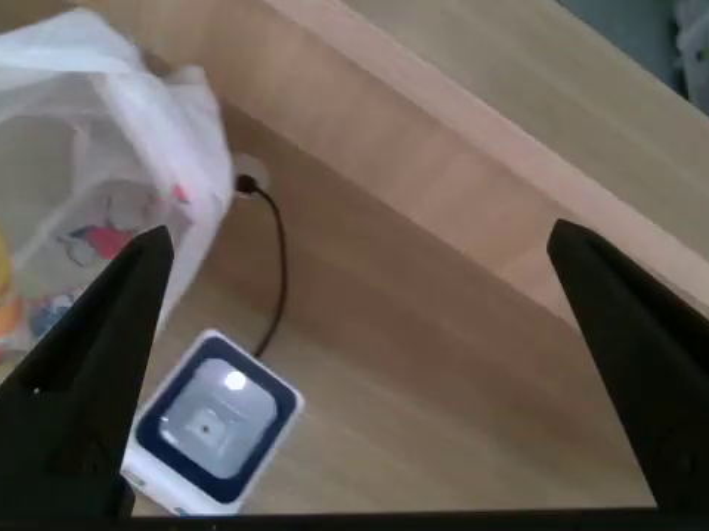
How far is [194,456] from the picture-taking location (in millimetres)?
375

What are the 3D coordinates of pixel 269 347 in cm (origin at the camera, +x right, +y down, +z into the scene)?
(-8.1, 7.7, 45.1)

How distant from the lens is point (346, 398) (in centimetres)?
46.8

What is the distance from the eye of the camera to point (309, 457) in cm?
42.6

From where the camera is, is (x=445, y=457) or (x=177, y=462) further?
(x=445, y=457)

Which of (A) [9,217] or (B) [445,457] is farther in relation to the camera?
(B) [445,457]

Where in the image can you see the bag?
(25, 89)

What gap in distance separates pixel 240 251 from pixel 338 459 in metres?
0.22

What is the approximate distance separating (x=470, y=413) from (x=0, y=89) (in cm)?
51.7

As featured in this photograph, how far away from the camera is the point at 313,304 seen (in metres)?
0.49

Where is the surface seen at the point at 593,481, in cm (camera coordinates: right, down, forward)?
(27.2, 24.8, 56.9)

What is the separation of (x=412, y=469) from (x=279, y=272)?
23.3 cm

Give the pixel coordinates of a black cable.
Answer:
[284, 267]

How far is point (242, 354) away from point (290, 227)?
14.9 cm

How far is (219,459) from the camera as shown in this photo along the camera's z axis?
38.5cm

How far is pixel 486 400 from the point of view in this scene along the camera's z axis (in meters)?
0.55

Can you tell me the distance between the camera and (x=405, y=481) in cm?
46.0

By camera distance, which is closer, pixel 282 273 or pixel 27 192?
pixel 27 192

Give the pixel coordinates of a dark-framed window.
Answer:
[211, 421]

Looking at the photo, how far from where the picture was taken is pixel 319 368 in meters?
0.47
